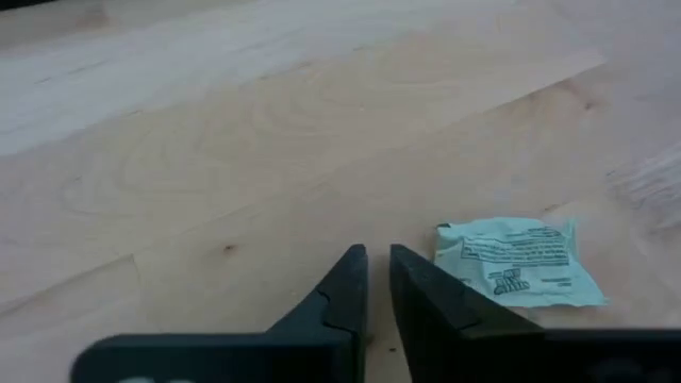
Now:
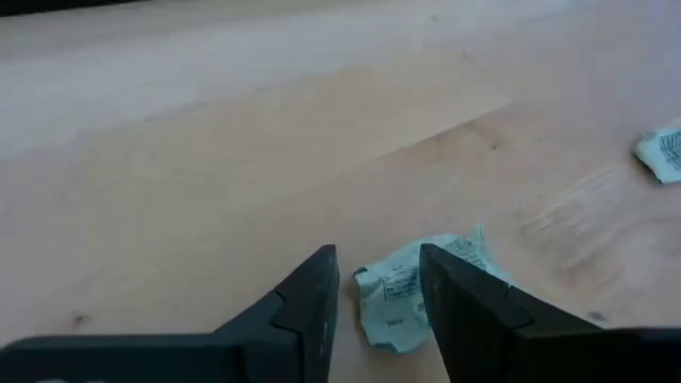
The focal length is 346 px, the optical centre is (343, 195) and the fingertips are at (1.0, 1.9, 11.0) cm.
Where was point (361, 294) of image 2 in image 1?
[439, 245]
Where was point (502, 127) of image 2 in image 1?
[596, 86]
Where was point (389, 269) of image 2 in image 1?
[470, 232]
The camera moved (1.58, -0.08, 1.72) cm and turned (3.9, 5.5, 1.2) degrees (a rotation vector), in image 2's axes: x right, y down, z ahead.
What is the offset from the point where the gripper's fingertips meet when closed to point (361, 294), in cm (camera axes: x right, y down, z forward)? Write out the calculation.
Same point in image 1: (439, 245)
Lens distortion: small
Corrected for the turn = (439, 245) rotated by (-3.9, -5.5, -1.2) degrees = (406, 266)
Parallax in x = 406 − 361 = 45 px
Pixels from centre = 406 − 343 = 63 px
Depth = (focal length × move right − pixels from centre × move ahead) / parallax = (346 × 1.58 − 63 × 1.72) / 45 = (546.68 − 108.36) / 45 = 438.32 / 45 = 9.7 cm
Right of the camera = (x − centre x) × depth / focal length = (361 − 343) × 9.7 / 346 = 0.5 cm
Down from the camera = (y − centre y) × depth / focal length = (294 − 195) × 9.7 / 346 = 2.8 cm
From the fingertips = (right, down, depth) − fingertips = (0.5, 2.8, 9.7) − (1.0, 1.9, 11.0) = (-0.5, 0.9, -1.3) cm
Between the fingers? yes
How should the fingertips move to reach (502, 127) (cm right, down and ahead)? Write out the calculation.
Same point in image 1: (596, 86)
Lens distortion: too large to triangulate
Estimated depth ≈ 15.9 cm
Right of the camera = (x − centre x) × depth / focal length = (502 − 343) × 15.9 / 346 = 7.3 cm
Down from the camera = (y − centre y) × depth / focal length = (127 − 195) × 15.9 / 346 = -3.1 cm
From the fingertips = (right, down, depth) − fingertips = (7.3, -3.1, 15.9) − (1.0, 1.9, 11.0) = (6.3, -5.0, 4.9) cm
Between the fingers? no
